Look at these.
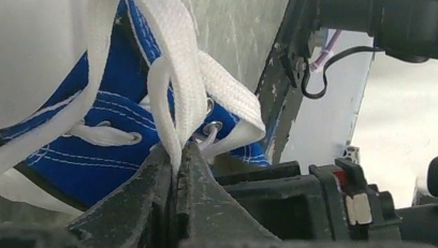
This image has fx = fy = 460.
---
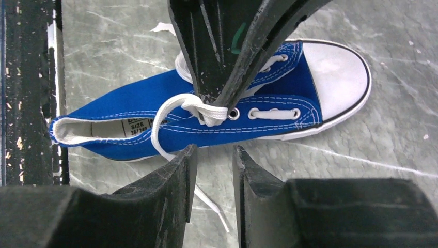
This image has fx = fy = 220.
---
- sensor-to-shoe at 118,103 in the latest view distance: 18.6 cm
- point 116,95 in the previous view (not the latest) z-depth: 16.7 cm
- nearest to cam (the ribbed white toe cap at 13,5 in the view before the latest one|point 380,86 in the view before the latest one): the ribbed white toe cap at 13,5 in the view before the latest one
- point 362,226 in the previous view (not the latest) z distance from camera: 16.0 cm
